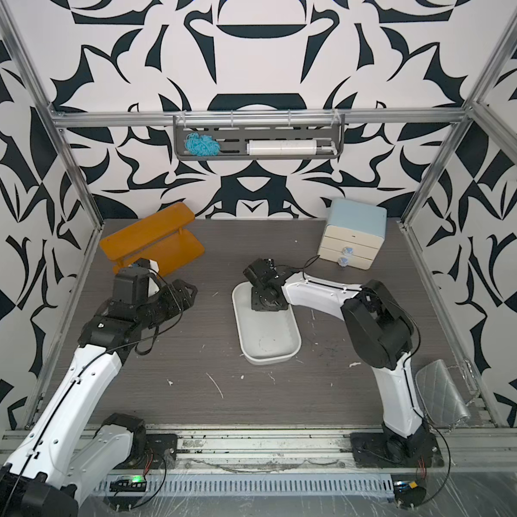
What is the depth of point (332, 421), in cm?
79.5
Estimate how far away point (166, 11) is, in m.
0.759
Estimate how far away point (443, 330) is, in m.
0.957
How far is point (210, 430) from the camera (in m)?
0.787
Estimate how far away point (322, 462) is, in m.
0.737
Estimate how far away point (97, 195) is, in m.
1.167
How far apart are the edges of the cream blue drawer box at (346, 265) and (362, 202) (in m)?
0.210
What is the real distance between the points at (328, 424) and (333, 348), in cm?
19.7
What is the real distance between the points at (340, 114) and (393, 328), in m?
0.636
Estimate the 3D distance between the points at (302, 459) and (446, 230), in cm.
81.4
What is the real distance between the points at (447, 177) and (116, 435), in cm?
115.1
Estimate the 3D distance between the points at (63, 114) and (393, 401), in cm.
107.6
